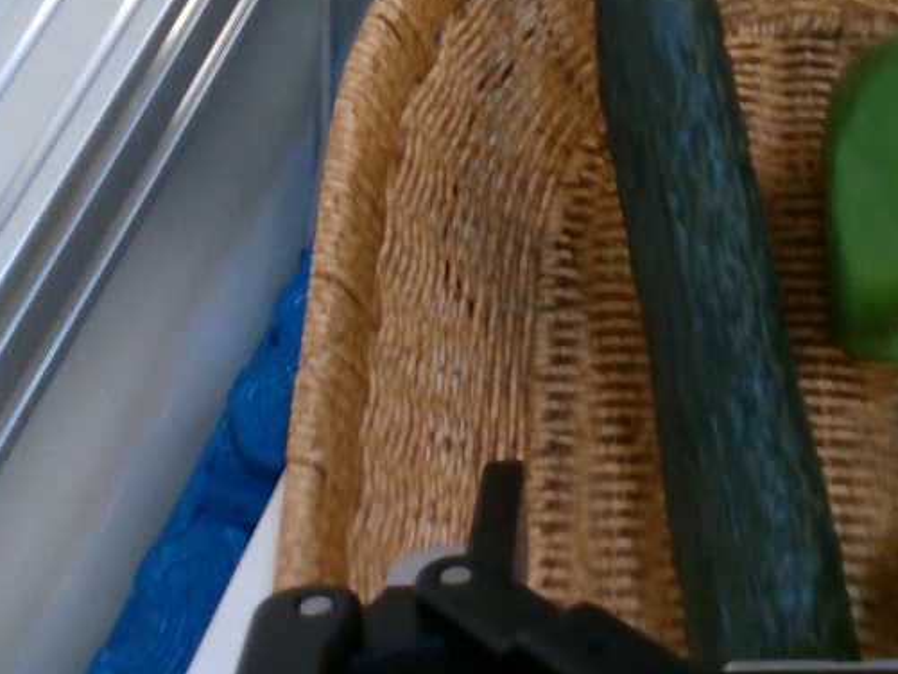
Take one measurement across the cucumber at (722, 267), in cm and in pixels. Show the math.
Real size: about 3.3 cm
Endpoints: (636, 284), (770, 258)
Size in pixels = sqrt((770 - 636)^2 + (284 - 258)^2) = 136 px
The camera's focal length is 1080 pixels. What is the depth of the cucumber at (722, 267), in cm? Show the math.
Distance = focal length * real size / size in pixels = 1080 * 3.3 / 136 = 26.2 cm
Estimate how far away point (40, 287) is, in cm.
38.3
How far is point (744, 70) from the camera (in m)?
0.338
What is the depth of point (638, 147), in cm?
26.4
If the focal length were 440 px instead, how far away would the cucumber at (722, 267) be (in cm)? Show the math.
Distance = focal length * real size / size in pixels = 440 * 3.3 / 136 = 10.7 cm
